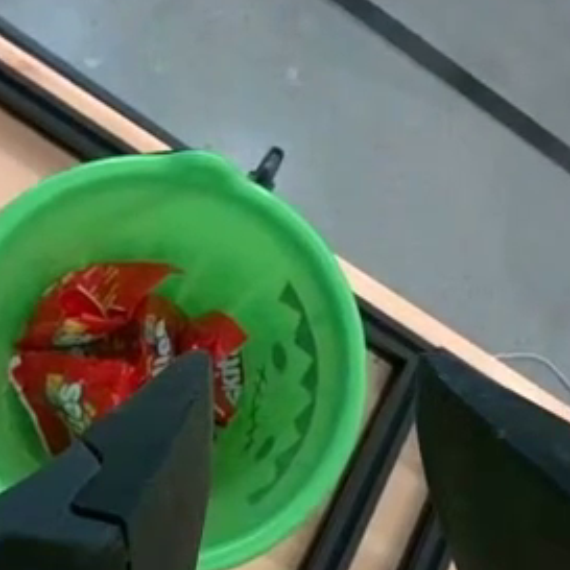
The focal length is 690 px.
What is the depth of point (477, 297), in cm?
148.3
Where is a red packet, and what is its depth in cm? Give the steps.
Pixel: (92, 299)
Endpoints: (23, 336), (165, 265)
Size in the image = √((165 - 23)² + (336 - 265)²) = 159 px
Physical size ≈ 7.4 cm
Depth = focal length × physical size / size in the image = 690 × 7.4 / 159 = 32.1 cm
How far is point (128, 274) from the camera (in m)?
0.335
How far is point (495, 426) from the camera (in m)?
0.078
